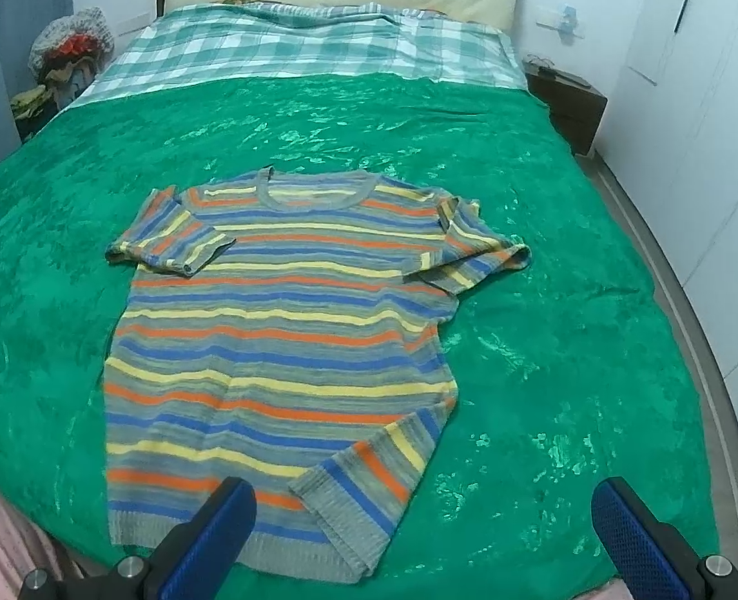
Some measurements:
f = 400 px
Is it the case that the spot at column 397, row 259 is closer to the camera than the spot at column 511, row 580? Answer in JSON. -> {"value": false}
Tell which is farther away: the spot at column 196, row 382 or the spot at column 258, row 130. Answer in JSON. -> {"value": "spot at column 258, row 130"}
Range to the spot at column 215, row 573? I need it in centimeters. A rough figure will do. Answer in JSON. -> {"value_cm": 8}
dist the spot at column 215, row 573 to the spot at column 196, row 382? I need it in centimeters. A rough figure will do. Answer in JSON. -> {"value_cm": 23}
